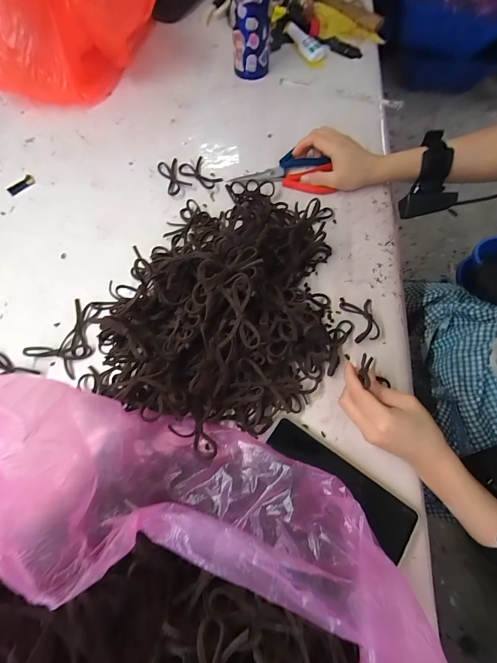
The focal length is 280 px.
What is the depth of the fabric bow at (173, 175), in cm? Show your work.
Edges: (159, 162), (178, 194)
Actual span parallel to the image plane ~ 5.7 cm
Apparent span = sqrt((178 - 159)**2 + (194 - 162)**2) = 37 px
Distance = focal length * actual span / apparent span = 280 * 5.7 / 37 = 43.1 cm
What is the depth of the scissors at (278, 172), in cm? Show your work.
Edges: (231, 179), (333, 191)
Actual span parallel to the image plane ~ 15.4 cm
Apparent span = sqrt((333 - 231)**2 + (191 - 179)**2) = 103 px
Distance = focal length * actual span / apparent span = 280 * 15.4 / 103 = 41.9 cm
